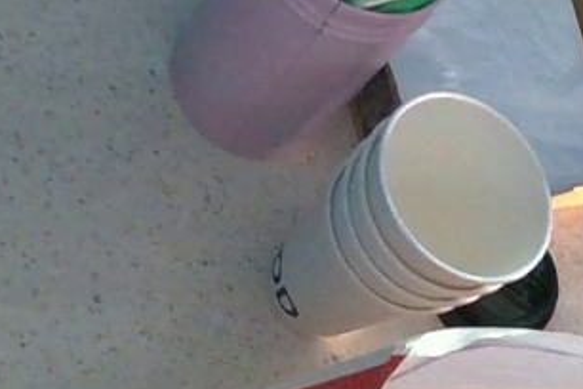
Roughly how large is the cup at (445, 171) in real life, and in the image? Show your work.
Actual size ~ 8.6 cm
Edge pixels: (410, 101), (501, 282)
Size in pixels = sqrt((501 - 410)**2 + (282 - 101)**2) = 203 px
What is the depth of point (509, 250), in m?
0.328
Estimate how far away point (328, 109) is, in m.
0.415
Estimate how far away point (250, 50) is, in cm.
36.9
